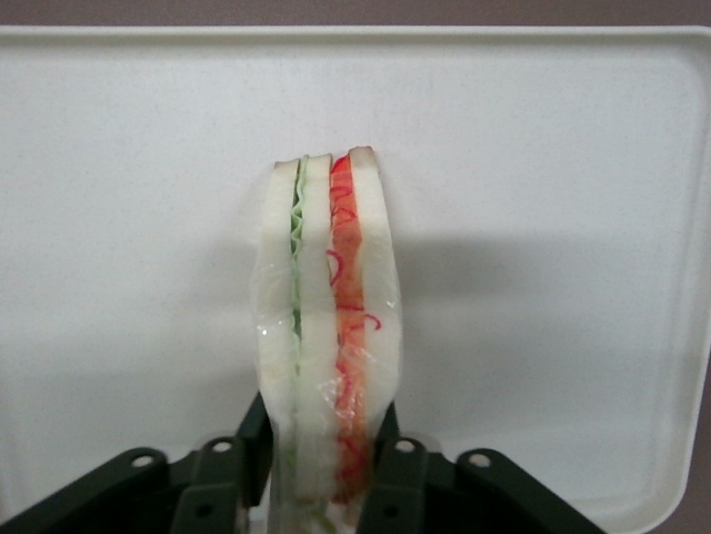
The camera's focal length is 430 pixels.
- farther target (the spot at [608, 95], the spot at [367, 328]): spot at [608, 95]
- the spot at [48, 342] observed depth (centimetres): 21.2
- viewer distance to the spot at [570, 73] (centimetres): 19.9
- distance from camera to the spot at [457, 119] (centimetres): 20.1
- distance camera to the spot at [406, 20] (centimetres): 19.1
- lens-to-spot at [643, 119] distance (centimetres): 20.6
